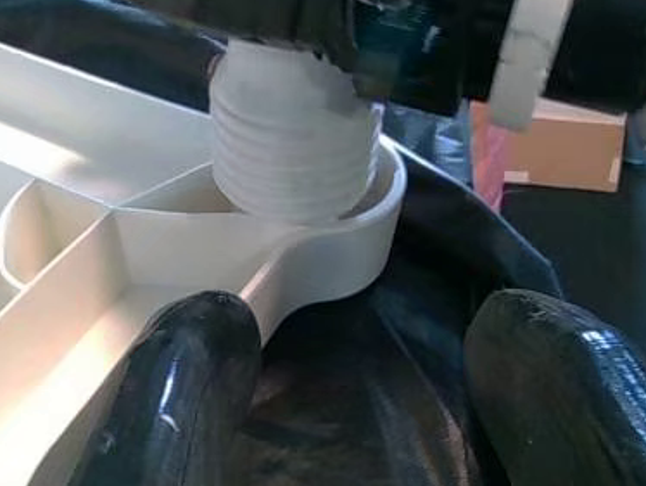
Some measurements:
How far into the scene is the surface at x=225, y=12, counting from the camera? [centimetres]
About 14.6 cm

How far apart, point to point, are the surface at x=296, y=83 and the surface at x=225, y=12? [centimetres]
About 2.4 cm

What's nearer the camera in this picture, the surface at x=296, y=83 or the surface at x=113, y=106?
The surface at x=296, y=83

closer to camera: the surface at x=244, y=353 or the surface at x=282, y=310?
The surface at x=244, y=353

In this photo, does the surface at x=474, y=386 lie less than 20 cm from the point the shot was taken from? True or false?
True

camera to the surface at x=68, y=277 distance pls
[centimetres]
About 17.6 cm

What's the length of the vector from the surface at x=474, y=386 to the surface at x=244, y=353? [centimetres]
About 3.5 cm

